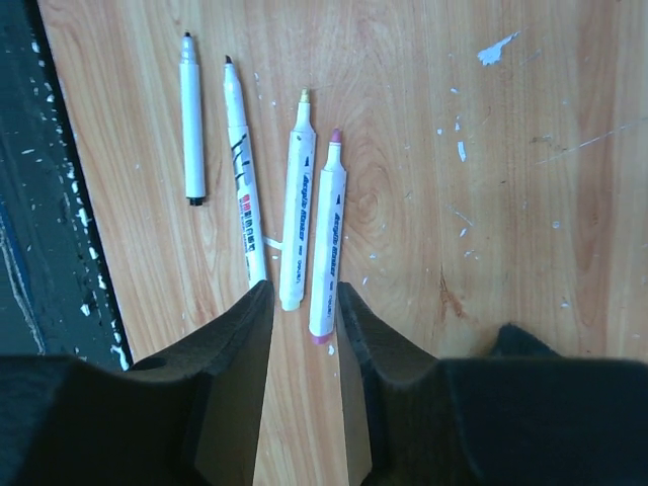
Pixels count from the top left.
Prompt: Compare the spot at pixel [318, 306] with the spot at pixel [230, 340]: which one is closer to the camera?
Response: the spot at pixel [230, 340]

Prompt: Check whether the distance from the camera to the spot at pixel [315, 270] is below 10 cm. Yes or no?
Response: no

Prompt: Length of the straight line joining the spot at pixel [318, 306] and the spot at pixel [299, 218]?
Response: around 4.8 cm

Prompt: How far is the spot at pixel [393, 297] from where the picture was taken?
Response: around 20.6 cm

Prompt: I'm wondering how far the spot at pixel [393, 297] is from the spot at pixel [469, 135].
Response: around 8.7 cm

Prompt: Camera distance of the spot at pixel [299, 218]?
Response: around 19.8 cm

